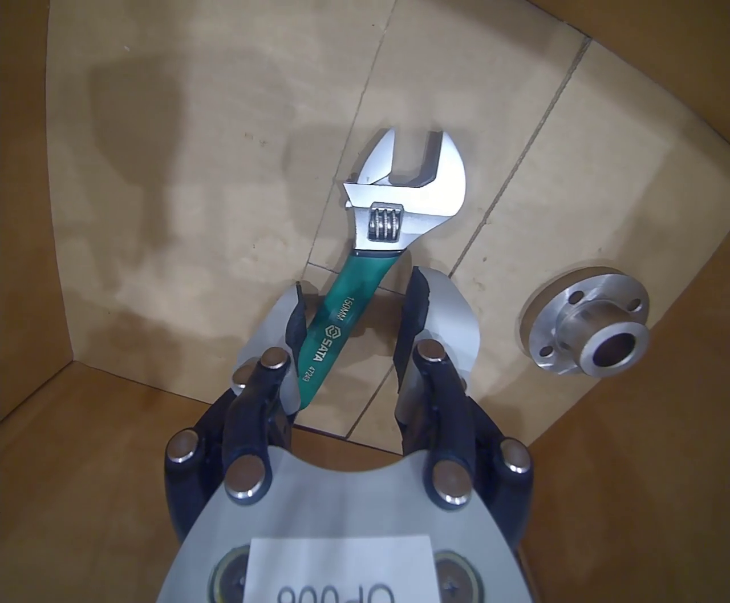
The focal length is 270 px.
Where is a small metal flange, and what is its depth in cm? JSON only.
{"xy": [587, 329], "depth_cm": 10.5}
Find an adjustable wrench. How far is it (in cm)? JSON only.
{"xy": [367, 252], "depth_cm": 10.6}
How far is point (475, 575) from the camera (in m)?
0.043
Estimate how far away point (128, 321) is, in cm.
13.3
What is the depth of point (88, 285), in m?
0.125
